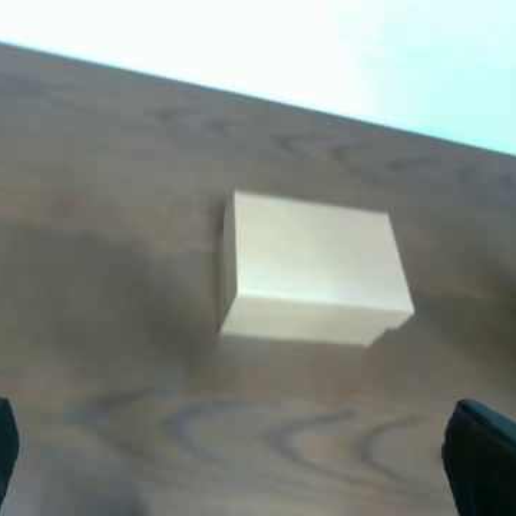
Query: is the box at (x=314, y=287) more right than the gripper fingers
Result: yes
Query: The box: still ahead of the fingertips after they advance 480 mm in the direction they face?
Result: no
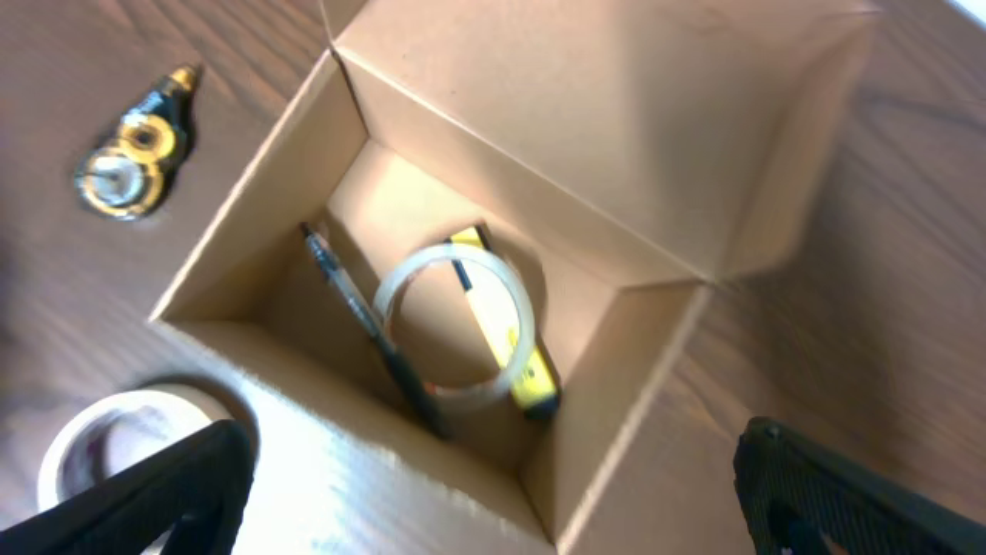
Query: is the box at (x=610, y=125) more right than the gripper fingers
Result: yes
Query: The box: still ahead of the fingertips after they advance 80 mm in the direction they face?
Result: yes
